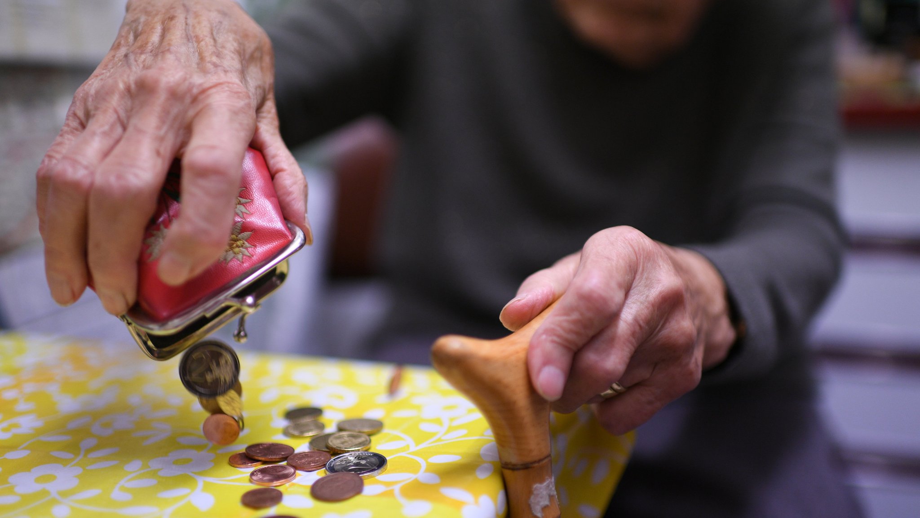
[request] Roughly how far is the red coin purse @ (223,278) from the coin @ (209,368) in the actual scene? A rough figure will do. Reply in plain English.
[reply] As the crow flies, the red coin purse @ (223,278) to the coin @ (209,368) is 52 mm.
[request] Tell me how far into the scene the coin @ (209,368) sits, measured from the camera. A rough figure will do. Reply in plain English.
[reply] The camera is separated from the coin @ (209,368) by 317 mm.
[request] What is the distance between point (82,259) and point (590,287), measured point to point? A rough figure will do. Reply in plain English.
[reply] Point (82,259) and point (590,287) sit about 190 mm from each other.
